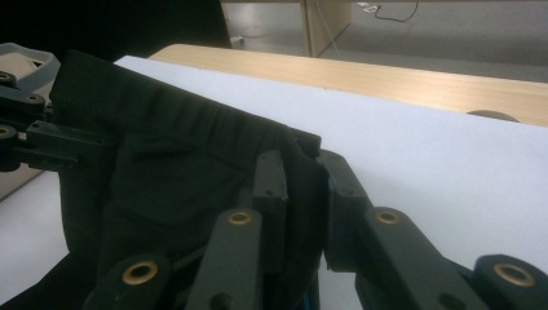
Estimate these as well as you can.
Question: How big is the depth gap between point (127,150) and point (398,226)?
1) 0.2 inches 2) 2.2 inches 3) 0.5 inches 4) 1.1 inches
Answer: 2

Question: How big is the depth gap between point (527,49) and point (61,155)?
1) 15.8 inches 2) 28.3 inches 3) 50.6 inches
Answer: 3

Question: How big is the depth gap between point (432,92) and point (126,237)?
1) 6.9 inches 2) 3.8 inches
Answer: 1

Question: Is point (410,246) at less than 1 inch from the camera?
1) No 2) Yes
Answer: 1

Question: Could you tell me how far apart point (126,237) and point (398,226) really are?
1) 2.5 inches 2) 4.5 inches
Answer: 2

